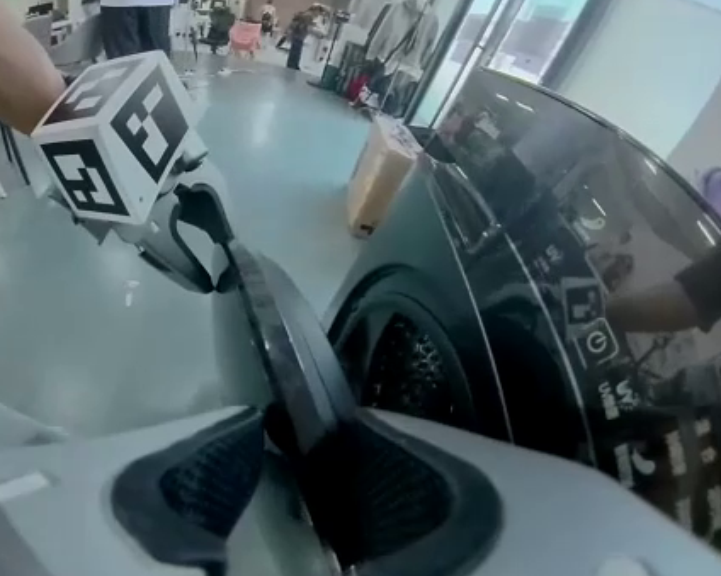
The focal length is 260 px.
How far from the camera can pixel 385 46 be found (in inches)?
90.08

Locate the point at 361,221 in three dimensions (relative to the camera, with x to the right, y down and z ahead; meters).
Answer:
(0.010, -0.335, 1.282)

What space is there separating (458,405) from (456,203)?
0.624ft

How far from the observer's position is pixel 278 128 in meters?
1.868

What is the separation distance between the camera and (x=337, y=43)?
10.460 feet

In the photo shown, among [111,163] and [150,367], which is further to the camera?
[150,367]

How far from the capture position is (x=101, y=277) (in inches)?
26.06

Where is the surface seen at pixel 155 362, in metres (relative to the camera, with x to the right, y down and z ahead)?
(-0.641, 0.250, 0.639)

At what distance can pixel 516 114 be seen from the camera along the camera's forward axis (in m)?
0.194

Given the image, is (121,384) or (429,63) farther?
(429,63)

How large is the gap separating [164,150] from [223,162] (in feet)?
5.157

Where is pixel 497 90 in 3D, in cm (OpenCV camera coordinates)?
(14.8, -19.5, 21.4)

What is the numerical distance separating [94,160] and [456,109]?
1.169ft

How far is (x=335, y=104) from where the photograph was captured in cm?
288.5

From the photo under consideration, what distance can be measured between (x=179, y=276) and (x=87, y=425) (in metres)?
0.799

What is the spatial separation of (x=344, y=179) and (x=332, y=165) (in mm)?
183

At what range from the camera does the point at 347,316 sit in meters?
0.468

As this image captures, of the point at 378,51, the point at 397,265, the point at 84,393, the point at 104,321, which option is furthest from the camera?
the point at 378,51

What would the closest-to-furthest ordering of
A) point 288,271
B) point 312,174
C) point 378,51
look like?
1. point 288,271
2. point 312,174
3. point 378,51

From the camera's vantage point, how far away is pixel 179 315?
75.2 centimetres

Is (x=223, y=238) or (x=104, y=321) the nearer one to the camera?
(x=223, y=238)

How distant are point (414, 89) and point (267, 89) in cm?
177.7

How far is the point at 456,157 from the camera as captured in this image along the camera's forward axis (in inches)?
10.55
